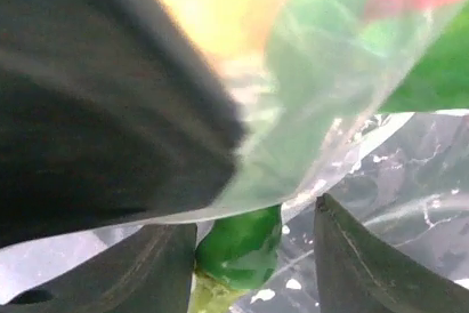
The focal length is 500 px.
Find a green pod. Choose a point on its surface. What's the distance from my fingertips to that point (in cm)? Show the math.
Where the fingertips would meet: at (253, 202), depth: about 14.9 cm
Green pod: at (236, 248), depth: about 12.8 cm
Ahead = object depth - fingertip depth = 12.8 - 14.9 = -2.1 cm
Right of the fingertips: about -0.4 cm
Down from the fingertips: about 0.9 cm
Distance = sqrt(ahead^2 + right^2 + down^2) = sqrt((-2.1)^2 + (-0.4)^2 + 0.9^2) = 2.3 cm
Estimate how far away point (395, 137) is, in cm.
28.4
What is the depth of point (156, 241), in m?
0.104
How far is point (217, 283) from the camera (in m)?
0.130
